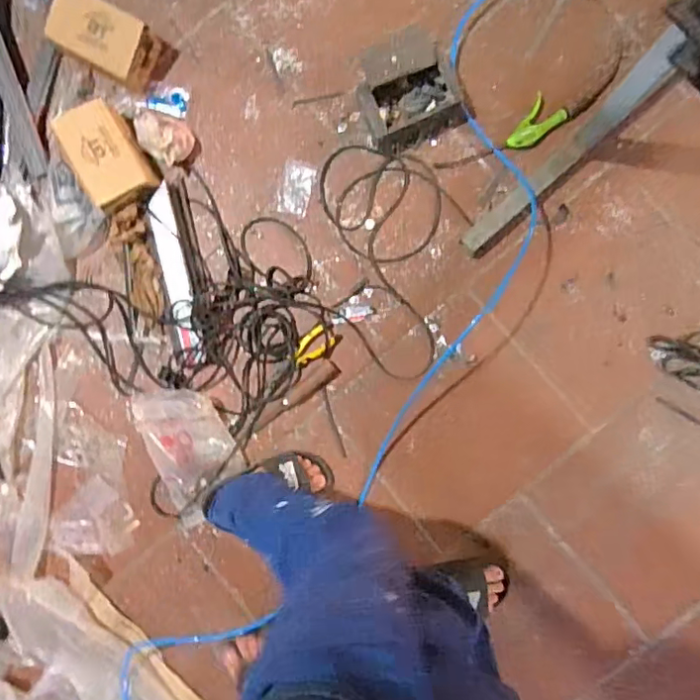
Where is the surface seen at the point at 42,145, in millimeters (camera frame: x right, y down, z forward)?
(-665, -443, 1223)

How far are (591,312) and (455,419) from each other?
355 millimetres

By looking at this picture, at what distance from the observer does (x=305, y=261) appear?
3.961 ft

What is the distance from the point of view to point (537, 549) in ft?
3.893

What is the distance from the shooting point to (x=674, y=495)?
3.846 feet

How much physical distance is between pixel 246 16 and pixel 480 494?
1137mm

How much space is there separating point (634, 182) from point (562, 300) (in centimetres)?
27.7

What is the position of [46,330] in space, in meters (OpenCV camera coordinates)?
(-0.654, -0.042, 1.216)

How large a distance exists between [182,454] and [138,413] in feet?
0.434

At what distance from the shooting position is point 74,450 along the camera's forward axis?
3.970 ft

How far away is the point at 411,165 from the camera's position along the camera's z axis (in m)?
1.191

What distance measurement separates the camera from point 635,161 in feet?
3.810

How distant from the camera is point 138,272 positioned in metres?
1.175

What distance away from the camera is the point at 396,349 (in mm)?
1199

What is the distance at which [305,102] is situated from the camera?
1.208 metres

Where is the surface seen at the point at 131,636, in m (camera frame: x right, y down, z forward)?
(-0.464, 0.607, 1.197)

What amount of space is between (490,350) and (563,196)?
0.347 metres

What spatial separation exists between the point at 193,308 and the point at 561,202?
30.79 inches
